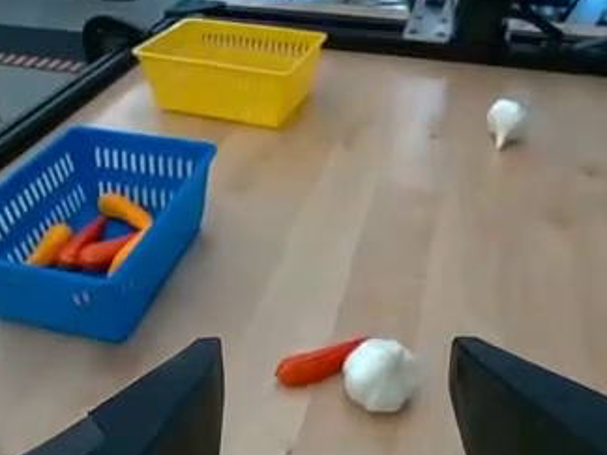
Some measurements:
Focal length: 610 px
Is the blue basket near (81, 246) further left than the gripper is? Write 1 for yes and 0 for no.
1
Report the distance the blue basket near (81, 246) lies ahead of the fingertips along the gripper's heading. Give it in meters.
0.277 m.
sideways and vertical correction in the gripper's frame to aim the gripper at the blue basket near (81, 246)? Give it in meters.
Left 0.141 m and down 0.064 m.
